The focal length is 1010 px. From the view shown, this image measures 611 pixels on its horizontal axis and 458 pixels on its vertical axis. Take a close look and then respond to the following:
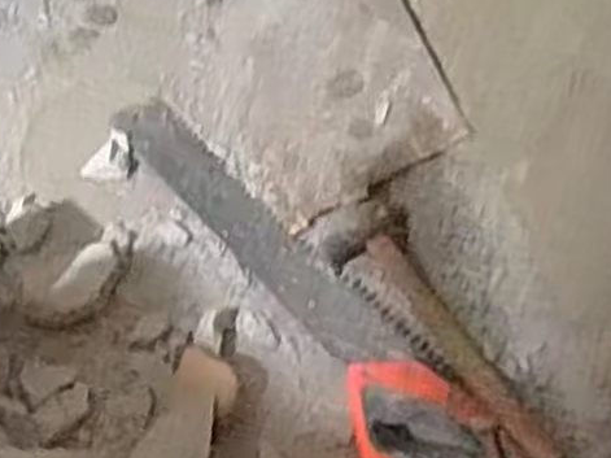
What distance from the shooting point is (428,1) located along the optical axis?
101.3cm

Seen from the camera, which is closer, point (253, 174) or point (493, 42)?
point (493, 42)

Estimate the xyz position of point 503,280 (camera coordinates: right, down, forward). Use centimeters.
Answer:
(17.3, 4.5, 89.8)

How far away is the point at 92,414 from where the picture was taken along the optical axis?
868 millimetres

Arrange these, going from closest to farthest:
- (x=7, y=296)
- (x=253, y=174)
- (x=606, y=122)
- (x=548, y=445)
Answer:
(x=606, y=122) < (x=548, y=445) < (x=7, y=296) < (x=253, y=174)

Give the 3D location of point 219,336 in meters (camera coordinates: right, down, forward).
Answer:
(-0.078, 0.098, 0.920)

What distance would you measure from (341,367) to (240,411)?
101mm

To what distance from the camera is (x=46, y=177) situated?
1020 millimetres

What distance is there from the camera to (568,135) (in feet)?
2.607

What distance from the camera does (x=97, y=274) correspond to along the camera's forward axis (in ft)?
3.112

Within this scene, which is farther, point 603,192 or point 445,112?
point 445,112

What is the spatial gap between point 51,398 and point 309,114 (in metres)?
0.390

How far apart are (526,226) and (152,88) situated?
17.30 inches

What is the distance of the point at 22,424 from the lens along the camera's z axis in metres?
0.851

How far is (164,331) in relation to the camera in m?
0.919

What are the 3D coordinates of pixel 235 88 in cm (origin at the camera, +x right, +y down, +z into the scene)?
(-7.6, -15.2, 110.0)

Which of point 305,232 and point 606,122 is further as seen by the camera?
point 305,232

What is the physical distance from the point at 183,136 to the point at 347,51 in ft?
0.634

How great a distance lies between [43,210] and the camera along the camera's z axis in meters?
0.995

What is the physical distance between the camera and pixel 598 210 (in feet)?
2.533

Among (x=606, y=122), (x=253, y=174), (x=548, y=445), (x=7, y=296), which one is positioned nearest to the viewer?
(x=606, y=122)

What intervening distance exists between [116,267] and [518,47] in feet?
1.364

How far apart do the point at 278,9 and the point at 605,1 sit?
0.505m
